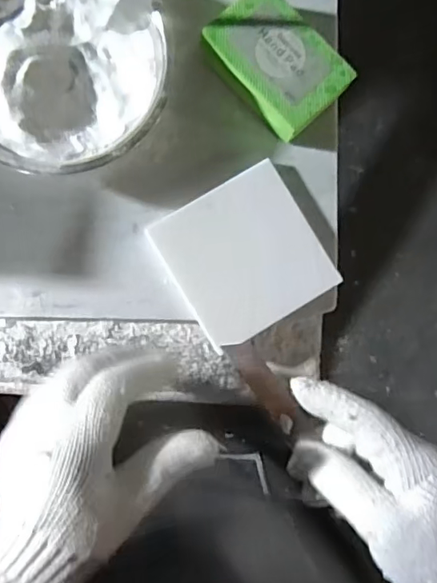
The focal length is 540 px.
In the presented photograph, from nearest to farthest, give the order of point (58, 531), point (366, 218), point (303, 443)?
point (58, 531), point (303, 443), point (366, 218)

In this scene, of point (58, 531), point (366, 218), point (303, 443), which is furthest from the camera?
point (366, 218)

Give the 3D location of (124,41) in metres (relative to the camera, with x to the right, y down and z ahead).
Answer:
(-0.064, -0.170, 0.352)

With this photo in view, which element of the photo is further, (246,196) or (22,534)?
(246,196)

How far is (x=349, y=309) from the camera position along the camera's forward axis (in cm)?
124.2

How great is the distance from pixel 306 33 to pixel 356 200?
0.945 metres

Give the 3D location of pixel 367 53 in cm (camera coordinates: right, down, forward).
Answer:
(33.5, -54.4, 122.2)

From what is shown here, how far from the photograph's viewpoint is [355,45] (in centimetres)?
122.5

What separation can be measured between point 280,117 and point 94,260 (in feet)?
0.522

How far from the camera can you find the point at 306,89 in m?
0.358

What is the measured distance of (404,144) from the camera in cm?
127.0

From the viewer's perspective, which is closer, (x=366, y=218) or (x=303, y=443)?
(x=303, y=443)

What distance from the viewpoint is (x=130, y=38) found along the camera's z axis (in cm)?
35.1

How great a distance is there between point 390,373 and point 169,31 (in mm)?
1060

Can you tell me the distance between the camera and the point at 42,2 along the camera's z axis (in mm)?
339

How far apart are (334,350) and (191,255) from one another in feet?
3.036

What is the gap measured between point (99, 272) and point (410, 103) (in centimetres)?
110.4

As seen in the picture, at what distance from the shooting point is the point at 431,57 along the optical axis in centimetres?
121.6

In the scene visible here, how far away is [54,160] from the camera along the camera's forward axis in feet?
1.074

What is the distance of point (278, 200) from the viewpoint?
0.372 m

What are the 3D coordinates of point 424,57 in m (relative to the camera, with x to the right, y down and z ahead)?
(0.457, -0.527, 1.213)

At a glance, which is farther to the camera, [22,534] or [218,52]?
[218,52]

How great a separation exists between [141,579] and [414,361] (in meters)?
0.997
